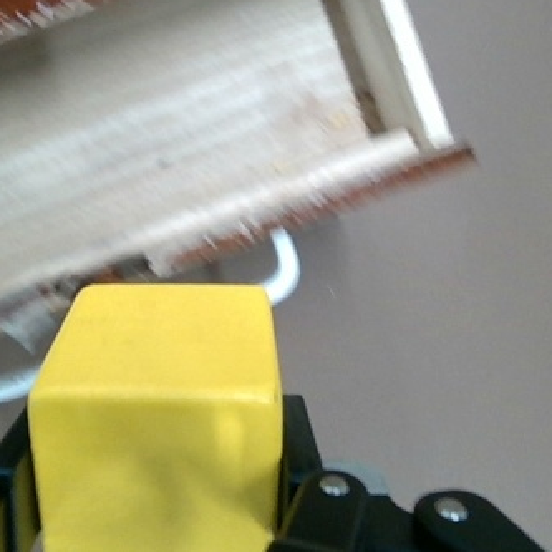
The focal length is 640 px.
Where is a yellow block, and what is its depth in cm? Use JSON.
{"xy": [154, 401], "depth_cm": 12.5}
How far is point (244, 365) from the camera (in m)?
0.134
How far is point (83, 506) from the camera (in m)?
0.130
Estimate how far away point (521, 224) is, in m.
0.459
